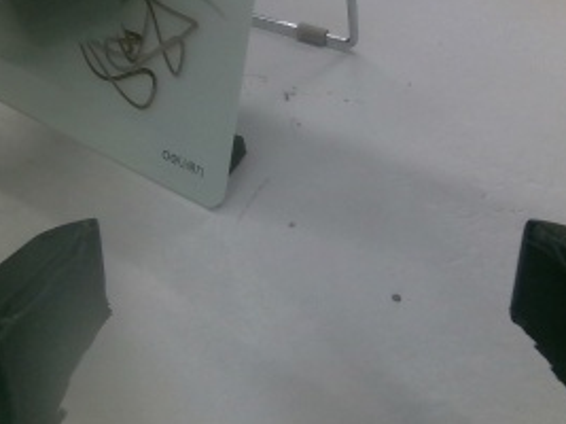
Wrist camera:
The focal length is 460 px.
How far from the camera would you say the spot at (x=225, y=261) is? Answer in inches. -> 6.4
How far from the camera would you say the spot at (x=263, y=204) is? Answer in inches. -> 7.2
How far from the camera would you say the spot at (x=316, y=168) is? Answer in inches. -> 7.8
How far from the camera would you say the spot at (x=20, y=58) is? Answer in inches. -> 8.5
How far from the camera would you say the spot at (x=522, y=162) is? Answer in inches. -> 7.8
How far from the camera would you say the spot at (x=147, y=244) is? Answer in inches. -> 6.6
